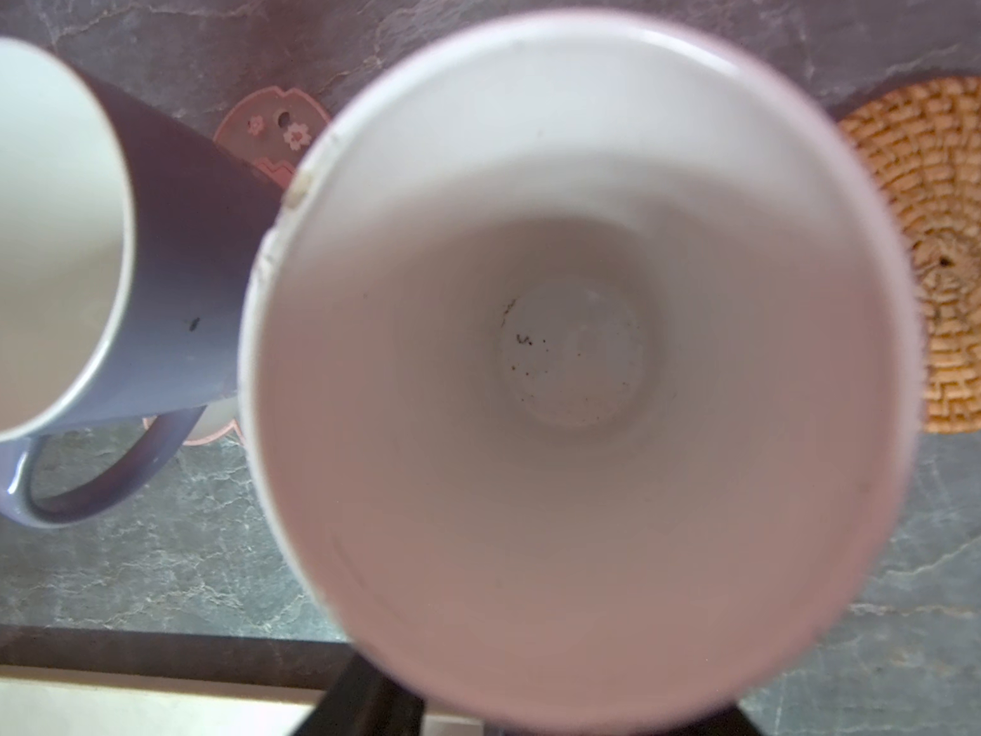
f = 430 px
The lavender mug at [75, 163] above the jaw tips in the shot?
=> yes
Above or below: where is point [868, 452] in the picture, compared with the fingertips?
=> above
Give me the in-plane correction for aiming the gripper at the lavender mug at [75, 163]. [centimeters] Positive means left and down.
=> +13.5, -7.7
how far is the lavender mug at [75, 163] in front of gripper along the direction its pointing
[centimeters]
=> 7.5
